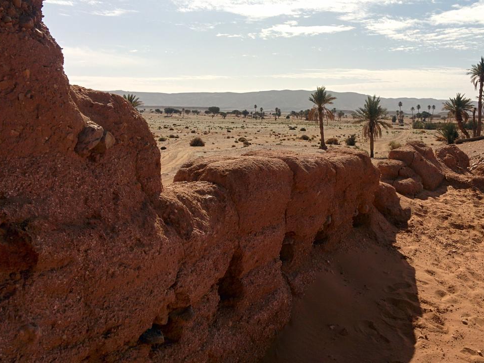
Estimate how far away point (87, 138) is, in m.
3.352
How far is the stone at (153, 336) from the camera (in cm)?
357.2
